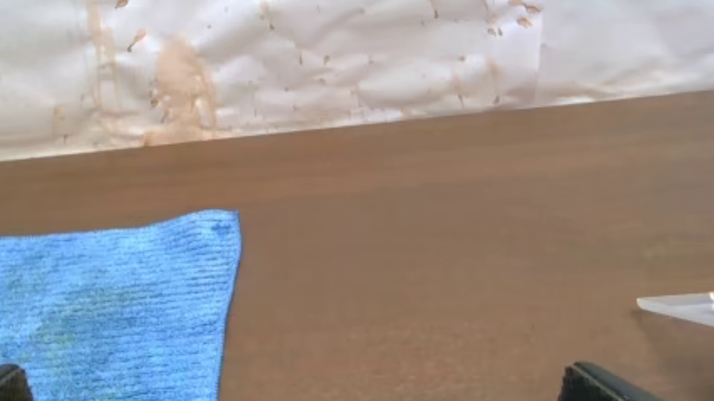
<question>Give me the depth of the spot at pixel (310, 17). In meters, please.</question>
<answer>0.560 meters</answer>
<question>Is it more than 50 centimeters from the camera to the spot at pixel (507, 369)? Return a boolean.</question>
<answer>false</answer>
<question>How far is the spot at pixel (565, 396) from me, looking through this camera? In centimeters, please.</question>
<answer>9.4 centimeters</answer>
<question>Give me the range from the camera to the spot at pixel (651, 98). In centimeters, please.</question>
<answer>63.9 centimeters</answer>
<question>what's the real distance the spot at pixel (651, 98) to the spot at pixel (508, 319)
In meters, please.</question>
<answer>0.411 meters</answer>
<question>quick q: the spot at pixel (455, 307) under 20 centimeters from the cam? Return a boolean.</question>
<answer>false</answer>
